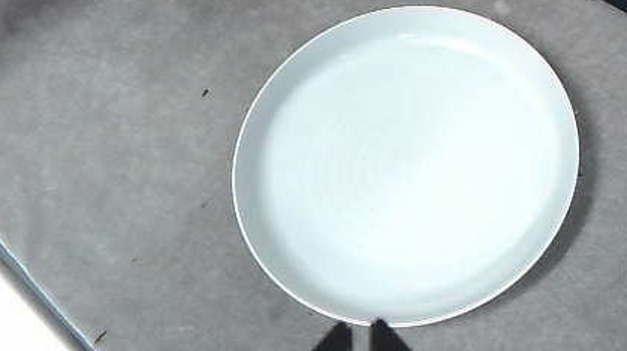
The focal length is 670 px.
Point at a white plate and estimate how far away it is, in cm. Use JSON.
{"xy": [407, 160], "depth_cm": 36.9}
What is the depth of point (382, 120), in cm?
38.2
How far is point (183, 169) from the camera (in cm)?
40.7
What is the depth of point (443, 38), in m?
0.388
